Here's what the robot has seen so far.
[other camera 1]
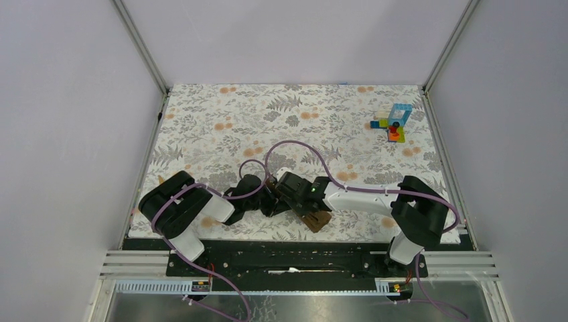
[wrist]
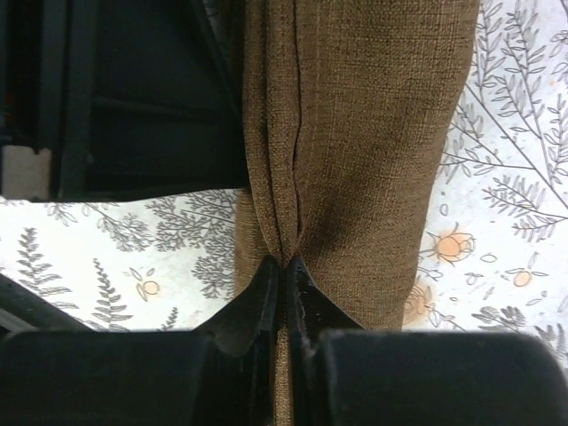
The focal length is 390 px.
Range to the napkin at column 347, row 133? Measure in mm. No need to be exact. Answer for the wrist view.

It's roughly 139 millimeters from the lens.

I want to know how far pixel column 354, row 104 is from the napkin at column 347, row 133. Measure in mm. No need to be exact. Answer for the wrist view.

approx 10 millimeters

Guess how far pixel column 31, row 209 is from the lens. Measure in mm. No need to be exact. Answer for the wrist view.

Around 159 millimeters.

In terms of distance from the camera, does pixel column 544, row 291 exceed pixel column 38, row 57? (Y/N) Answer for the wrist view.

Y.

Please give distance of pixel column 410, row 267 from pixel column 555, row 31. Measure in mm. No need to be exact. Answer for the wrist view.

I get 110 millimeters.

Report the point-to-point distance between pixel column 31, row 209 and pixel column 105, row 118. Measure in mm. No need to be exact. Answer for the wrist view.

approx 91 millimeters

